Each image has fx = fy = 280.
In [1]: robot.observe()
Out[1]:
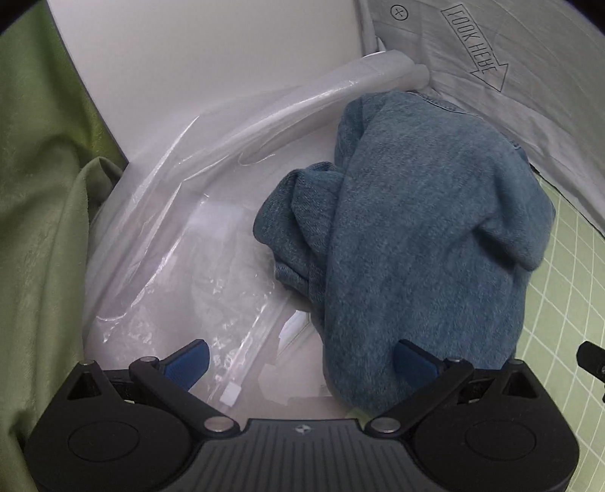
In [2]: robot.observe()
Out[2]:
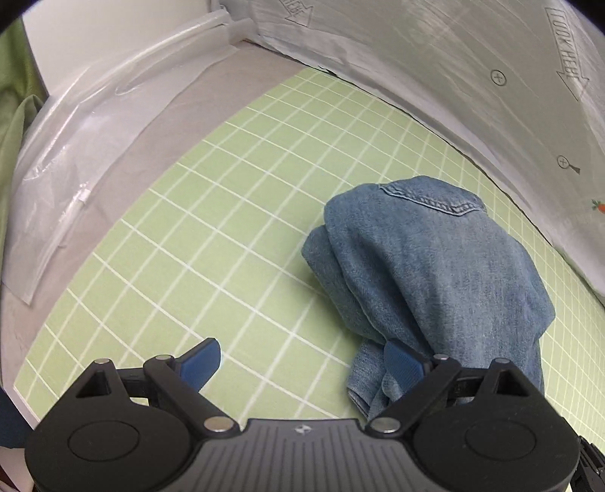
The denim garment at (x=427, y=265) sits 19 centimetres from the camera.
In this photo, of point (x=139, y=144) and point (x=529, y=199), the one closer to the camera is point (x=139, y=144).
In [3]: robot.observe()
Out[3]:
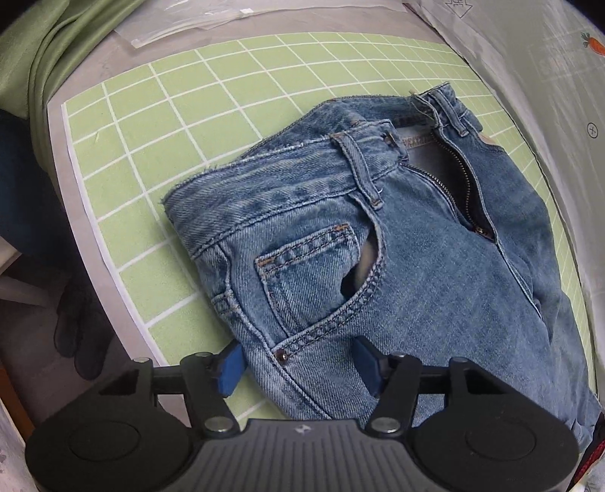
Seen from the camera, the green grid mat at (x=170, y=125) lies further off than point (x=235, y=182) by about 3 centimetres.
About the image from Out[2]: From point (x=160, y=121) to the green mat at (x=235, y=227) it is 20 centimetres.
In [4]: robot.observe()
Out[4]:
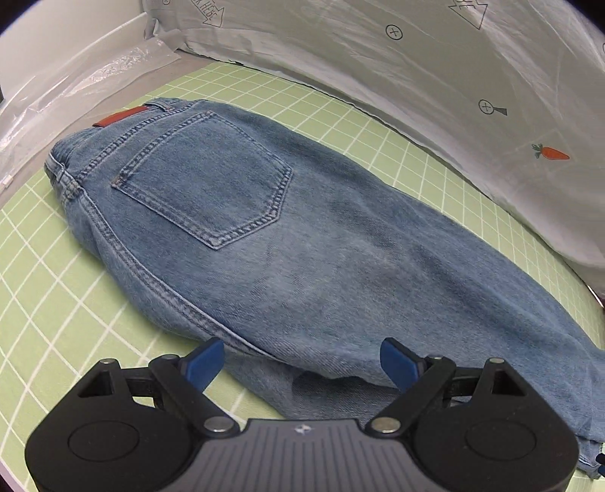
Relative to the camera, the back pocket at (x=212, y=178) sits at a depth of 23 centimetres.
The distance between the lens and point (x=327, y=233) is 23 centimetres.
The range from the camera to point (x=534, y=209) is 38 centimetres.
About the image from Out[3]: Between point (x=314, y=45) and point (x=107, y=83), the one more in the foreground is point (x=107, y=83).
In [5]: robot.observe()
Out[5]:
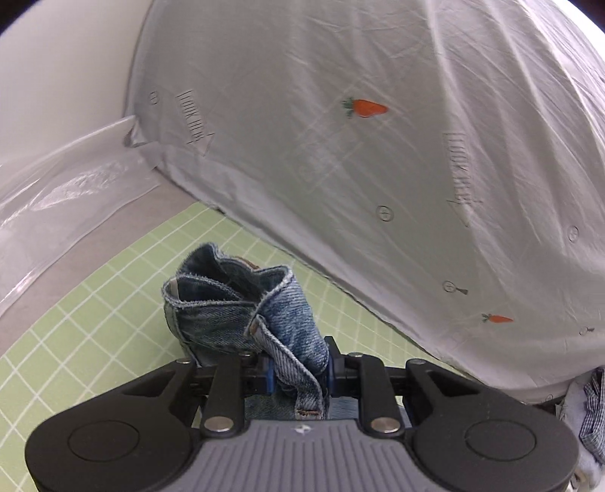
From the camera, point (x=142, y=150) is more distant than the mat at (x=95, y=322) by 21 centimetres.
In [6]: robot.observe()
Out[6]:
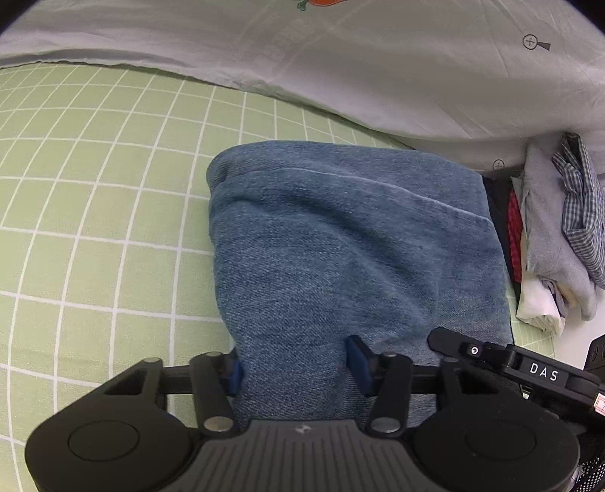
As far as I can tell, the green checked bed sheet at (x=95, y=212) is 16 centimetres from the camera.
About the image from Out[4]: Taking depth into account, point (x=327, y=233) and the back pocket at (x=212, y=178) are 11 centimetres apart.
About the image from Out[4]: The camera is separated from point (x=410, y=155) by 39 centimetres.
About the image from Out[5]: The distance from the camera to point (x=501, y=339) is 49 centimetres.
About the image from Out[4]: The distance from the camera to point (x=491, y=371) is 8 centimetres.
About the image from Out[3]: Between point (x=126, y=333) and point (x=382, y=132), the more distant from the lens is point (x=382, y=132).
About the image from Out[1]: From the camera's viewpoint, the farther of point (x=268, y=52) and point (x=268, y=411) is point (x=268, y=52).
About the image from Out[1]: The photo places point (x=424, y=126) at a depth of 17 centimetres.
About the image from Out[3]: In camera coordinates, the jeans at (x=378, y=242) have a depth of 17 centimetres.
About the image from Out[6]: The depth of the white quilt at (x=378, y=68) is 27 centimetres.
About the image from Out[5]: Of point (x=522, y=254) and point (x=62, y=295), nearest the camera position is point (x=62, y=295).
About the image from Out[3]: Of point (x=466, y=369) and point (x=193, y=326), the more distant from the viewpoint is point (x=193, y=326).
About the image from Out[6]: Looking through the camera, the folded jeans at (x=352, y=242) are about 15 centimetres away.
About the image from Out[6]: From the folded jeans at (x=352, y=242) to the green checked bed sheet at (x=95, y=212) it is 17 centimetres.
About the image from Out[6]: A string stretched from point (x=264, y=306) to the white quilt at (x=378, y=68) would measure 32 centimetres.
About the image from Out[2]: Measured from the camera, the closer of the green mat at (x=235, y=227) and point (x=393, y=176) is the green mat at (x=235, y=227).
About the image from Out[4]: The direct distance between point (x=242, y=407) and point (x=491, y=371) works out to 16 centimetres.
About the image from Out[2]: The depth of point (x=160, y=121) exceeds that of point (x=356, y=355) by 6 centimetres.
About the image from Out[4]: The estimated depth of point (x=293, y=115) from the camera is 36 centimetres.
